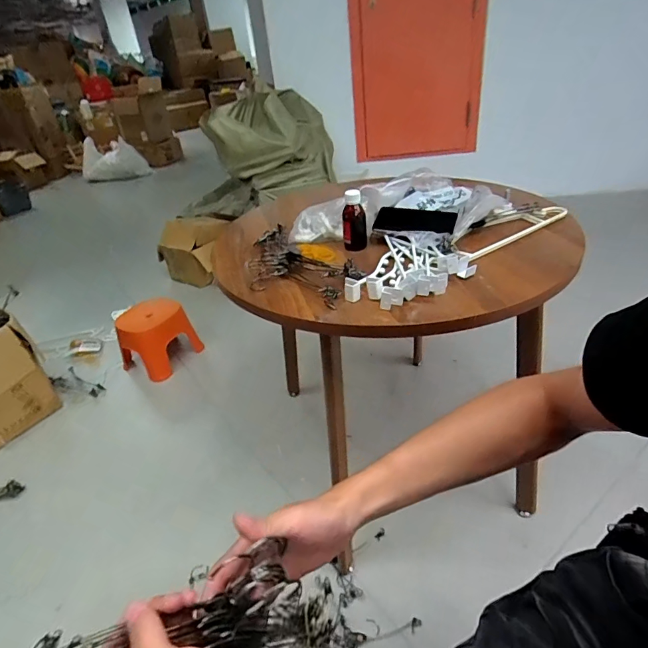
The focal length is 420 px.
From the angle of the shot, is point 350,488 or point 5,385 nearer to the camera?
point 350,488

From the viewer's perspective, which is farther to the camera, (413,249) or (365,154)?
(365,154)

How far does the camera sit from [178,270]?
85.76 inches

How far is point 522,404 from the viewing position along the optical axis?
425 millimetres

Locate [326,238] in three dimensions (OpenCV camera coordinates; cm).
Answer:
(0.6, -17.7, 87.1)

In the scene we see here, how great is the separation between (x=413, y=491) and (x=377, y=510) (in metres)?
0.042

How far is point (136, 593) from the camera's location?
1006 mm

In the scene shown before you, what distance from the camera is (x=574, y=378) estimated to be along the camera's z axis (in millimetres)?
424

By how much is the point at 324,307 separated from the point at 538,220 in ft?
1.709

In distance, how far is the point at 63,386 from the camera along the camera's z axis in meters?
1.582

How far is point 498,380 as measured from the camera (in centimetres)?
155.7

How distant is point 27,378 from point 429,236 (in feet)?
4.636

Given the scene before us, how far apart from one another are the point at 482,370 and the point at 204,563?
1.102 meters

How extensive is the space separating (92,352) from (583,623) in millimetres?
1849

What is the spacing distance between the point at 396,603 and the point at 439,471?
69.0 centimetres

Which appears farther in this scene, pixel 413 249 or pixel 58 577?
pixel 58 577

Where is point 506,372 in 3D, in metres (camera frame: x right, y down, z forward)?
(0.667, 0.176, 1.548)

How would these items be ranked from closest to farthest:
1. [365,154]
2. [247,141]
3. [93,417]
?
[93,417] → [247,141] → [365,154]

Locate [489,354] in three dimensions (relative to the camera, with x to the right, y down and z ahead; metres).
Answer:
(0.595, 0.109, 1.520)

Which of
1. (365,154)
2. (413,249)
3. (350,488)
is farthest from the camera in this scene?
(365,154)

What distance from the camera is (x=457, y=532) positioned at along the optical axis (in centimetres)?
101.5

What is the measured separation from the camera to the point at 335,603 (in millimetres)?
939

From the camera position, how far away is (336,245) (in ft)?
2.794
